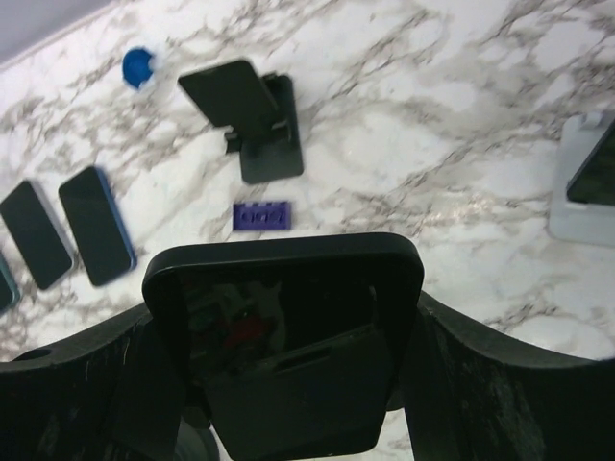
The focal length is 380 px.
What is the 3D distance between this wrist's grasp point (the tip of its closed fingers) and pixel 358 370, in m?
0.04

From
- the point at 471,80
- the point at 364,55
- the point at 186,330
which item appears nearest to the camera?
the point at 186,330

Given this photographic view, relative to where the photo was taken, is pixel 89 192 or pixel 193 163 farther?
pixel 89 192

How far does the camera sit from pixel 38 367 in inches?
2.60

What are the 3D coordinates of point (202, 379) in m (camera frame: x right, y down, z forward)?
(-0.036, 0.050, 0.127)

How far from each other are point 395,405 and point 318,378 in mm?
39

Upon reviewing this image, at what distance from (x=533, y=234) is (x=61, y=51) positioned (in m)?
0.63

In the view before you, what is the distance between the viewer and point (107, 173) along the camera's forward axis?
0.48 metres

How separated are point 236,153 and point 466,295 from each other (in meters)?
0.28

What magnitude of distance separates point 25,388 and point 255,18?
1.523 feet

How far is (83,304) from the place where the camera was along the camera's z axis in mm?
478

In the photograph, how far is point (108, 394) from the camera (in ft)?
0.26

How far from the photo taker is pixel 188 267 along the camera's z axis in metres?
0.09

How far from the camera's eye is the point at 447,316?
9.6 cm

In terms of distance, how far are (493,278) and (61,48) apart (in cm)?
61.7

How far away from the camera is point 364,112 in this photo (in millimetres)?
391

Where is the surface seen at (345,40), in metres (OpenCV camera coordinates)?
(0.038, -0.206, 0.402)

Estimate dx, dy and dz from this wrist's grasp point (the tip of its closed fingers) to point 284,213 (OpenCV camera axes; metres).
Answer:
(-0.020, -0.040, 0.250)

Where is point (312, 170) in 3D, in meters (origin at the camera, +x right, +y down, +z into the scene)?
(0.003, -0.066, 0.403)

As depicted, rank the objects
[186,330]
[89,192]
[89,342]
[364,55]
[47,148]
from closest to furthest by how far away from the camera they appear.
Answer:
[89,342]
[186,330]
[364,55]
[89,192]
[47,148]

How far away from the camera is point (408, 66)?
38.1cm

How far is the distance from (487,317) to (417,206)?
12.3cm

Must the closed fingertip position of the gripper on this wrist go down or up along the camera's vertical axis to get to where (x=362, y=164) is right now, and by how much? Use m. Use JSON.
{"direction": "up", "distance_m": 0.090}

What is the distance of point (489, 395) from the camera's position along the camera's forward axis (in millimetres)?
61

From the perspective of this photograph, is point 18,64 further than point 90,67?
Yes

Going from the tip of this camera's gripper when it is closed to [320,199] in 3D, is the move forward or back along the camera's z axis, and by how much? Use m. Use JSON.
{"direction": "forward", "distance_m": 0.250}

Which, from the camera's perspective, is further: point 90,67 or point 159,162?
point 90,67
